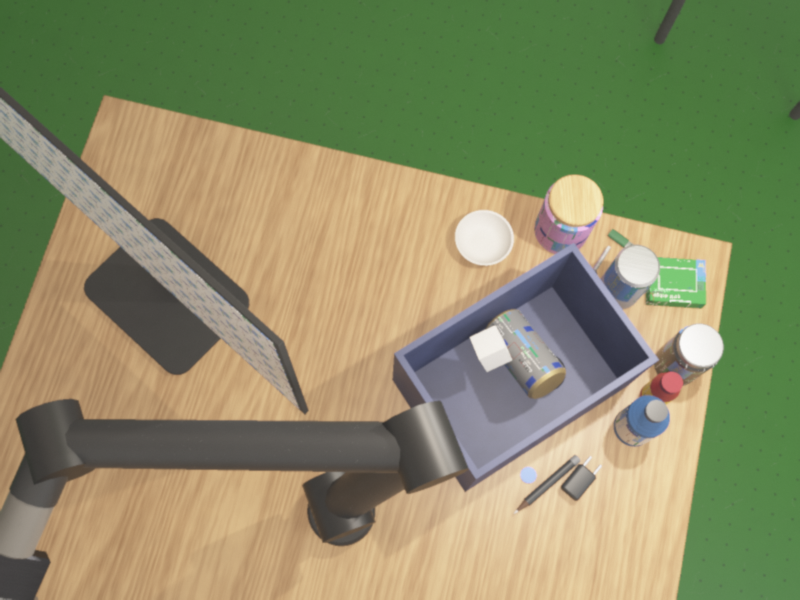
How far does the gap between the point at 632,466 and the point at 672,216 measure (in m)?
1.02

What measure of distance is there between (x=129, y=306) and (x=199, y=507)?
1.069 feet

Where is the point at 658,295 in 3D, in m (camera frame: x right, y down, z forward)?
(0.398, -0.007, 1.518)

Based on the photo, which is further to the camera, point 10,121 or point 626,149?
point 626,149

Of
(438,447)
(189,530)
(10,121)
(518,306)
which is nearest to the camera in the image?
(438,447)

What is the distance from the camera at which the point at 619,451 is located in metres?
1.47

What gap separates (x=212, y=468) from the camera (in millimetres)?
1119

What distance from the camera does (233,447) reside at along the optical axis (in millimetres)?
1099

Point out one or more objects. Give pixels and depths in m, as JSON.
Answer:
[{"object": "can", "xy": [528, 355], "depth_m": 1.393}, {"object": "jar", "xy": [568, 213], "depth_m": 1.441}]

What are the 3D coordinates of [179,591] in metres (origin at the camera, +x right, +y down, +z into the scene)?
(-0.314, 0.415, 1.401)

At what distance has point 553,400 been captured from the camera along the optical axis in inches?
58.67

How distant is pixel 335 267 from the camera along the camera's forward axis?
5.075 ft

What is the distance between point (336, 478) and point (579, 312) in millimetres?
464

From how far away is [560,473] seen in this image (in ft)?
4.75

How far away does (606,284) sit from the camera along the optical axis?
149.1 cm

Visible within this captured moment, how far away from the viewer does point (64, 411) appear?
1.14 metres

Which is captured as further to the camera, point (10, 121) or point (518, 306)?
point (518, 306)

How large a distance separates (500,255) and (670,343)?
29.4 cm
